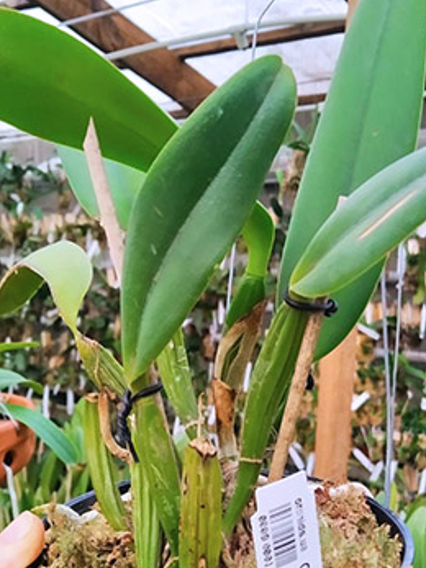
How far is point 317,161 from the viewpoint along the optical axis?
0.38 meters

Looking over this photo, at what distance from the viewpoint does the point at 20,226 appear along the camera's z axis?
9.54 ft

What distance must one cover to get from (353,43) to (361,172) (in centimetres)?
7

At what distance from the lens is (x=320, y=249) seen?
294 millimetres

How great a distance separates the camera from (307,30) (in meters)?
2.50

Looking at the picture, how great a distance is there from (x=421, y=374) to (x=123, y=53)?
1188mm

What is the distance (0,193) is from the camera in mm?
3014

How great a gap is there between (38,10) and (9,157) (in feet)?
1.90

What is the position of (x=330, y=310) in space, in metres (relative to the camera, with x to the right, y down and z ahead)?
(0.06, 0.01, 0.33)

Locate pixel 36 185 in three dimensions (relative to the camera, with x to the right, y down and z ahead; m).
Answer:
(-0.72, -0.40, 3.01)

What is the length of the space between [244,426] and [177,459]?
0.21 ft

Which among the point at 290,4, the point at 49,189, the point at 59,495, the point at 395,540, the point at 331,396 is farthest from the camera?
the point at 49,189

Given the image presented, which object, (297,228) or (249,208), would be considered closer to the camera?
(249,208)

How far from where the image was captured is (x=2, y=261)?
3.19 meters

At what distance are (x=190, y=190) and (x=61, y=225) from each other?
98.8 inches

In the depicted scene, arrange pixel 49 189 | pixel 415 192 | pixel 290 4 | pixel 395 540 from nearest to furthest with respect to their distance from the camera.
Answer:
pixel 415 192, pixel 395 540, pixel 290 4, pixel 49 189

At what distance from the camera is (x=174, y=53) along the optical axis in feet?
9.64

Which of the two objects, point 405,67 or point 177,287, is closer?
point 177,287

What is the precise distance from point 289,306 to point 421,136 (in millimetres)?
1975

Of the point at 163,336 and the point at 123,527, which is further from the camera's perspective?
the point at 123,527

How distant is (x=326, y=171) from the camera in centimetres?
38

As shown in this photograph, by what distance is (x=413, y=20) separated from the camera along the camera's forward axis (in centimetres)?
38

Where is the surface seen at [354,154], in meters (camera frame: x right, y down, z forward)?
(0.08, -0.07, 0.37)
